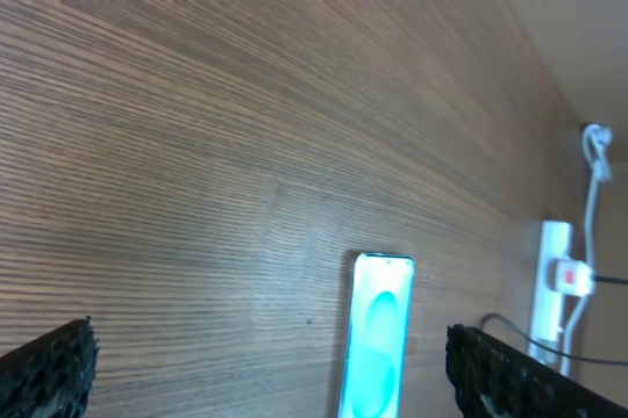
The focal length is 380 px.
the phone at (383,273) less than 31 centimetres from the end effector fingertips
A: Yes
B: No
A
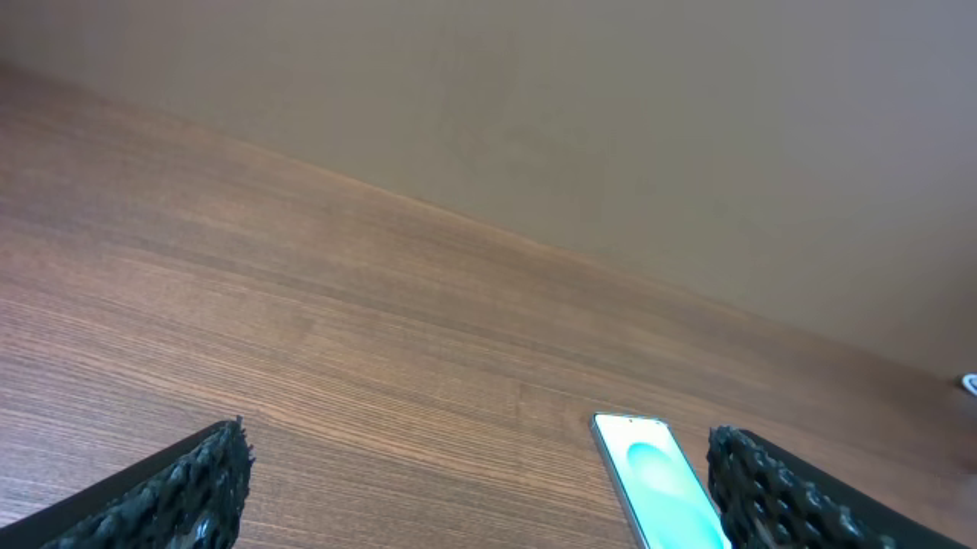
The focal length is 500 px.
the phone at (666,504) less than 10 centimetres from the end effector fingertips
A: No
B: Yes
A
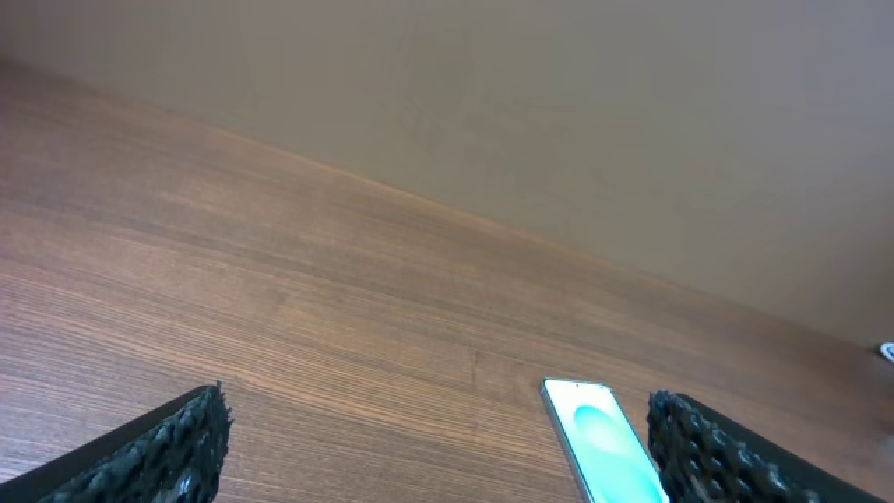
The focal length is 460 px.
the phone at (609,461) less than 43 centimetres from the end effector fingertips
A: Yes
B: No
A
